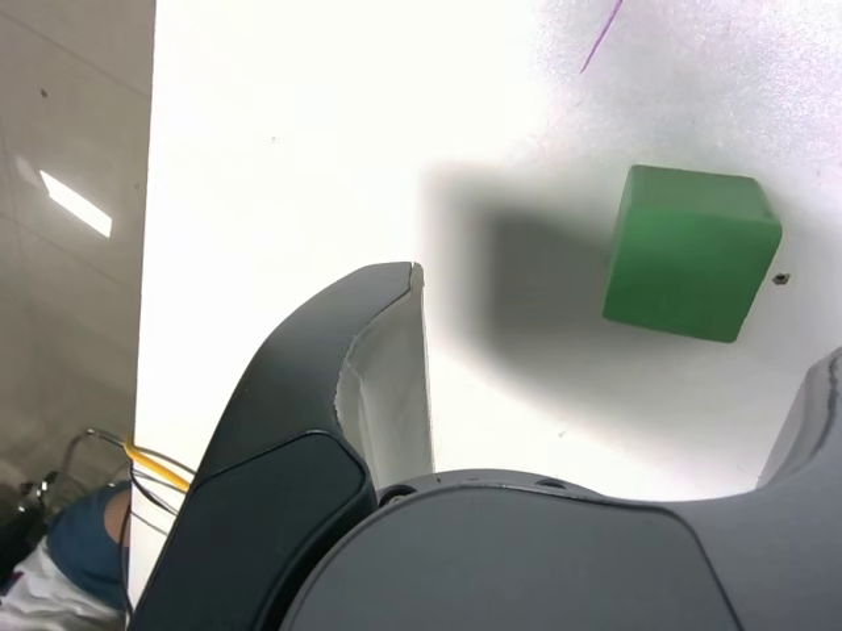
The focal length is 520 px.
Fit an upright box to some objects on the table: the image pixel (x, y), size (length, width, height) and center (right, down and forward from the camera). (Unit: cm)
1. green cube: [693, 251], [4.0, 4.0, 4.0], [8.3, -2.3, 16.5] cm

